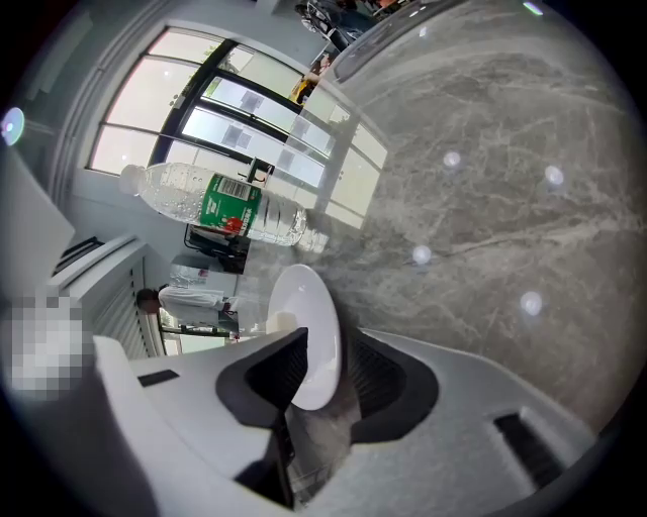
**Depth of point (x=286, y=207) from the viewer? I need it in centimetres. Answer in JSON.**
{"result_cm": 18.2}

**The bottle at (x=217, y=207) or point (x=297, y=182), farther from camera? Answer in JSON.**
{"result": "point (x=297, y=182)"}

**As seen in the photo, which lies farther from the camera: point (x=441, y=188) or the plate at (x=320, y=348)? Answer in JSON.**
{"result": "plate at (x=320, y=348)"}

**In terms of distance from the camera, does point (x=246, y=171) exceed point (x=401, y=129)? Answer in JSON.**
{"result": true}

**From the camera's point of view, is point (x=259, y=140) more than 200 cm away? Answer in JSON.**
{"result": true}

